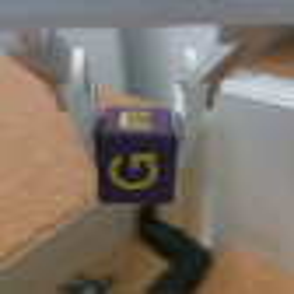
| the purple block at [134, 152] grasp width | 3.7 centimeters. |
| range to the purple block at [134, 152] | 17.4 centimeters. |
